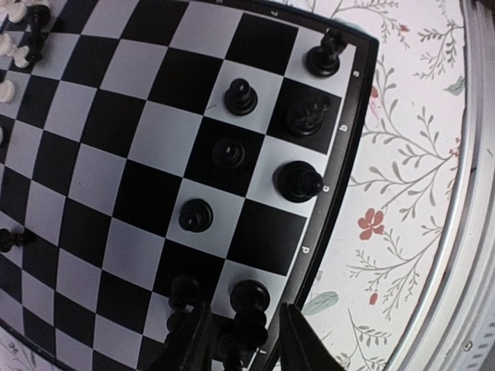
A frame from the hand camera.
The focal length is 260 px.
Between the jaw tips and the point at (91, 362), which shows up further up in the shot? The jaw tips.
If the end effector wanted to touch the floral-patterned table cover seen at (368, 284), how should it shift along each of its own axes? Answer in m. 0.075 m right, 0.030 m down, 0.039 m forward.
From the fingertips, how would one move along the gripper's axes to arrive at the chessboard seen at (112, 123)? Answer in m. 0.070 m left, 0.061 m up, 0.063 m forward.
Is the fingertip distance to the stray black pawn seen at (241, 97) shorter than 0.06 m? No.
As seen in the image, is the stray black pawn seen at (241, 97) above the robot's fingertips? Yes.
